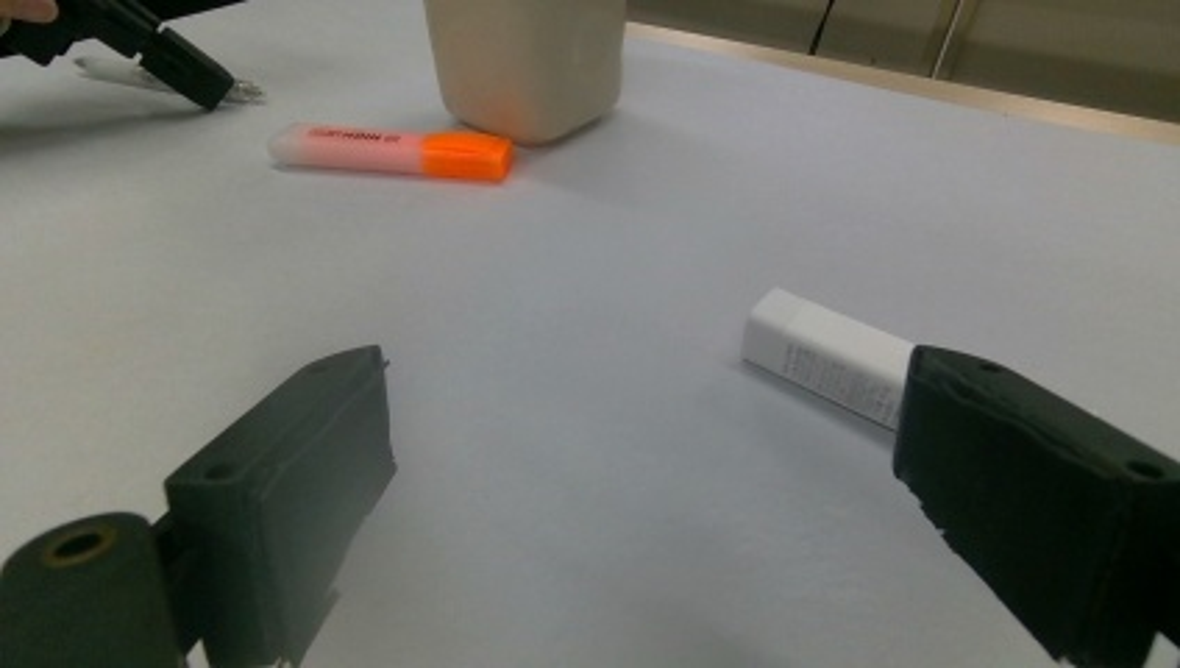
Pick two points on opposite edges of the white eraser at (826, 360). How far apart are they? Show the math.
Physical size ~ 2.4 cm
Edges: (813, 392), (845, 318)
Size in pixels = sqrt((845 - 813)**2 + (392 - 318)**2) = 81 px
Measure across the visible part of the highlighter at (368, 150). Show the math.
Physical size ~ 12.2 cm
Edges: (268, 145), (510, 158)
Size in pixels = sqrt((510 - 268)**2 + (158 - 145)**2) = 242 px
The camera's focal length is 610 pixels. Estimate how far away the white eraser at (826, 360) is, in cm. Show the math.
Distance from the camera = focal length * physical size / size in pixels = 610 * 2.4 / 81 = 18.1 cm
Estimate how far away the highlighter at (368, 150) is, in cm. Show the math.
Distance from the camera = focal length * physical size / size in pixels = 610 * 12.2 / 242 = 30.8 cm
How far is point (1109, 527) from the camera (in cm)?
6.1
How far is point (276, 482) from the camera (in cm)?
6.2
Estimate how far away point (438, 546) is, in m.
0.152
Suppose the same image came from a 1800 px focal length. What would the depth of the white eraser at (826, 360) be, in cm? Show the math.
Distance from the camera = focal length * physical size / size in pixels = 1800 * 2.4 / 81 = 53.3 cm
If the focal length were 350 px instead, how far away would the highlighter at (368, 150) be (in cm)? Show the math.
Distance from the camera = focal length * physical size / size in pixels = 350 * 12.2 / 242 = 17.6 cm
